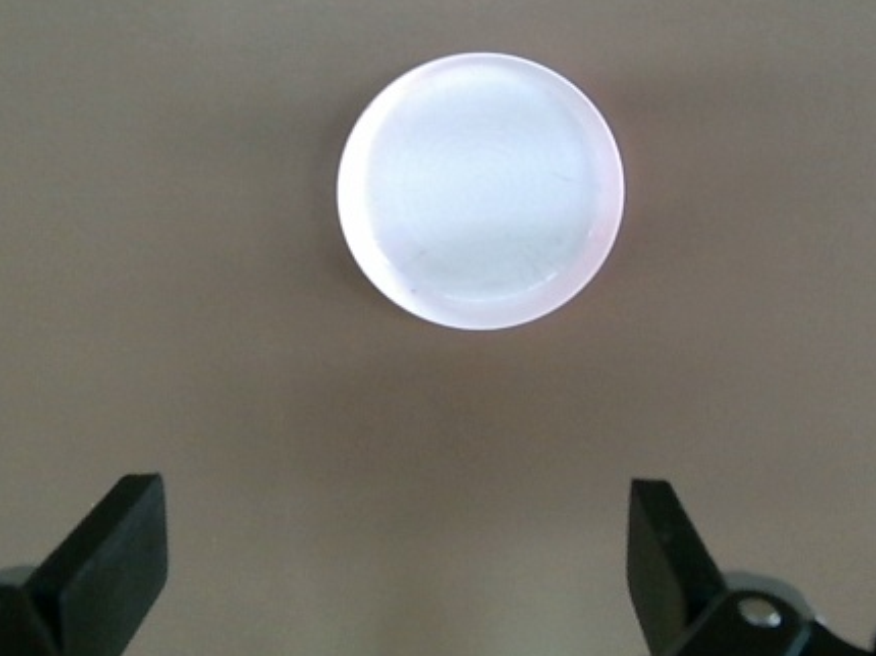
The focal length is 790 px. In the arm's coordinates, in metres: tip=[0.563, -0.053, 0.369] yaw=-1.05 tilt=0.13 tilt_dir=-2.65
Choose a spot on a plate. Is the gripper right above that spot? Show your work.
Plate: pixel (481, 176)
Going straight down, the gripper lands at: (437, 167)
Gap right in the image: about 0.030 m
Gap up in the image: about -0.007 m
Image right, in the arm's axes = (cos(yaw), sin(yaw)) = (cos(-1.05), sin(-1.05)) = (0.498, -0.867)
Image up, in the arm's axes = (-sin(yaw), cos(yaw)) = (0.867, 0.498)
Move = gap right * image right + gap up * image up = 0.030 * (0.498, -0.867) + (-0.007) * (0.867, 0.498) = (0.009, -0.029) m
New position = tip + move = (0.563, -0.053) + (0.009, -0.029) = (0.572, -0.082) m
Distance to move = sqrt(0.009^2 + (-0.029)^2) = 0.030 m
Lined up (within 0.02 m)? 0.030 >= 0.02, so no
